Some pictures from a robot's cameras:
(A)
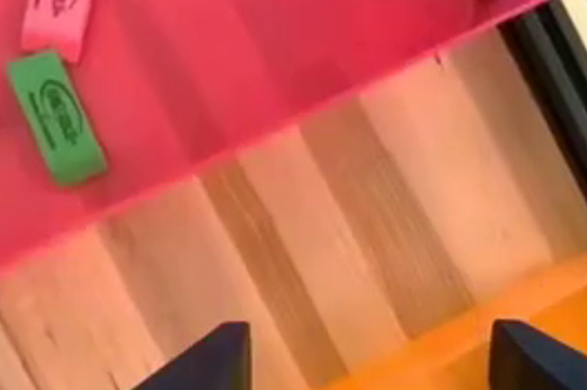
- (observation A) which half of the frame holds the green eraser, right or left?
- Left.
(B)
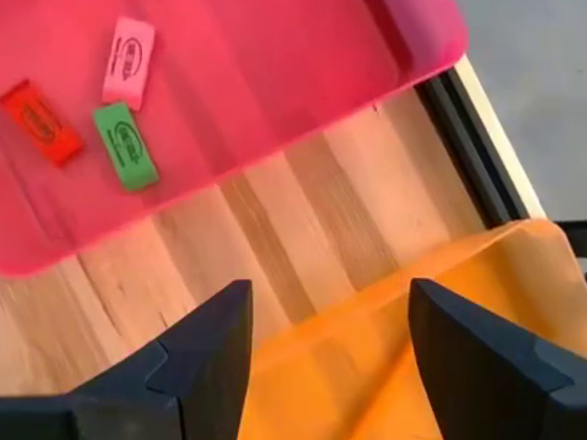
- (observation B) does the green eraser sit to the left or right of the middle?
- Left.
